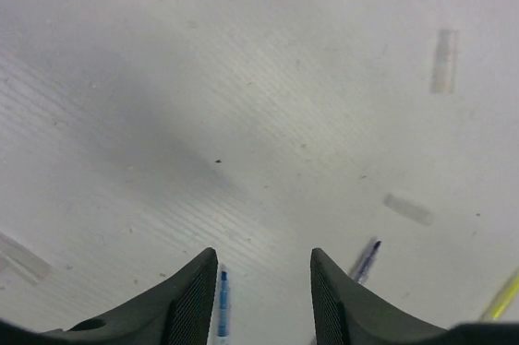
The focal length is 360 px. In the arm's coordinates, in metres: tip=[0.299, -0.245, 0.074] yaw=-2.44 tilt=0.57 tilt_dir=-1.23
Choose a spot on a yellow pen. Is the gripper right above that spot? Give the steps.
Yellow pen: at (512, 287)
Going straight down, the gripper lands at: (238, 223)
Gap right in the picture ~ 0.214 m
Gap up in the picture ~ -0.068 m
Picture right, in the arm's axes = (cos(yaw), sin(yaw)) = (cos(-2.44), sin(-2.44)) = (-0.764, -0.645)
Picture up, in the arm's axes = (-sin(yaw), cos(yaw)) = (0.645, -0.764)
Move = gap right * picture right + gap up * picture up = 0.214 * (-0.764, -0.645) + (-0.068) * (0.645, -0.764) = (-0.207, -0.086) m
Target = tip + move = (0.299, -0.245) + (-0.207, -0.086) = (0.092, -0.331) m
Length of the move = sqrt((-0.207)**2 + (-0.086)**2) = 0.224 m
Lined up (within 0.02 m)? 0.224 >= 0.02, so no
